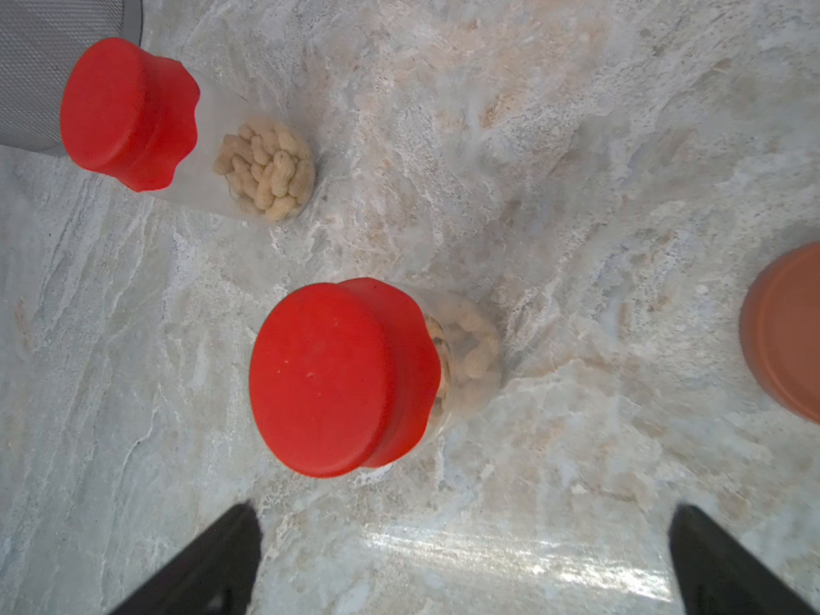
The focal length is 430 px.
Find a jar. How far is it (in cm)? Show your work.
Location: (157, 126)
Endpoints: (162, 197), (214, 81)
Apparent size = √((214 - 162)² + (197 - 81)²) = 127 px
True size ≈ 6.7 cm
Depth = focal length · true size / apparent size = 430 · 6.7 / 127 = 22.7 cm
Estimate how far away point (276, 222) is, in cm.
33.8
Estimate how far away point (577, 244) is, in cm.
25.3
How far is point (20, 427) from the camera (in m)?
0.440
